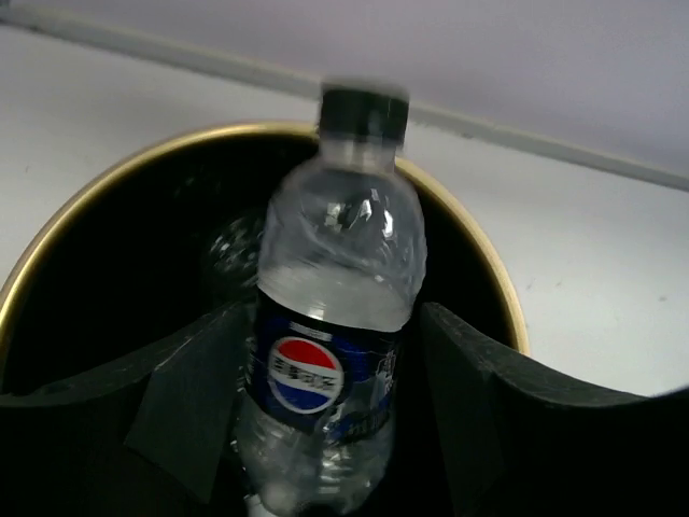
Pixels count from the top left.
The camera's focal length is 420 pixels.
<question>From where the camera is, is the point at 379,334 the more distant one compared to the point at 60,114?</question>
<answer>Nope</answer>
<question>Please report the distance between the lens and the point at 199,107. In millimetres, please. Roughly is fine.</question>
<answer>Around 477 mm</answer>
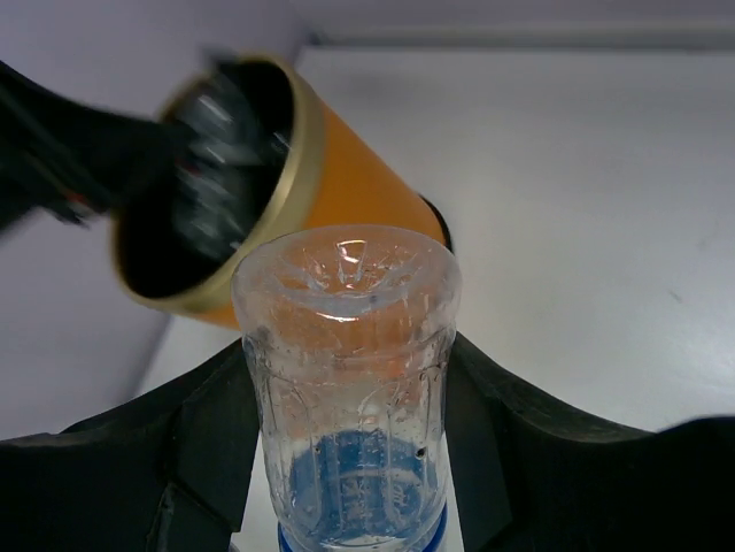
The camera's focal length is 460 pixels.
<question>From where the camera is, is the point at 598,388 the more distant one compared to the point at 60,28?</question>
<answer>Nope</answer>
<question>Please report the distance between the lens and the point at 360,237. In millimetres, please. Roughly is fine.</question>
<answer>Around 176 mm</answer>
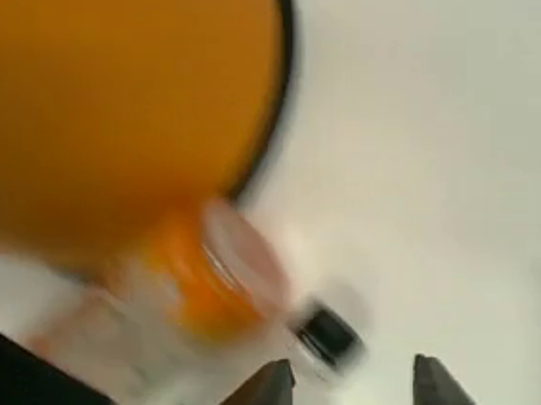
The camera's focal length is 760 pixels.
<question>Please report the distance between the lens and the point at 421,266. In millimetres, please. Roughly is fine.</question>
<answer>Around 339 mm</answer>
